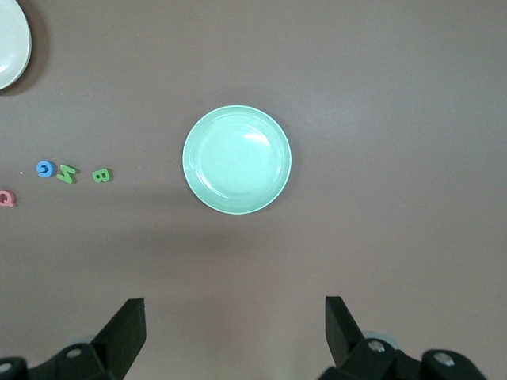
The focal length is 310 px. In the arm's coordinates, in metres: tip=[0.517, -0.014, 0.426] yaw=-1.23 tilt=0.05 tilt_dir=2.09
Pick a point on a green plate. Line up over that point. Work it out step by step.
Green plate: at (236, 150)
Spot straight below the gripper: (258, 194)
Gap right in the picture ≈ -0.041 m
Gap up in the picture ≈ 0.084 m
Picture right, in the arm's axes = (cos(yaw), sin(yaw)) = (cos(-1.23), sin(-1.23)) = (0.334, -0.942)
Picture up, in the arm's axes = (-sin(yaw), cos(yaw)) = (0.942, 0.334)
Move = gap right × picture right + gap up × picture up = -0.041 × (0.334, -0.942) + 0.084 × (0.942, 0.334) = (0.065, 0.067) m
Goal = tip + move = (0.517, -0.014) + (0.065, 0.067) = (0.582, 0.053) m
Length of the move = √(0.065² + 0.067²) = 0.093 m
Already lined up (within 0.02 m)? 0.093 ≥ 0.02, so no
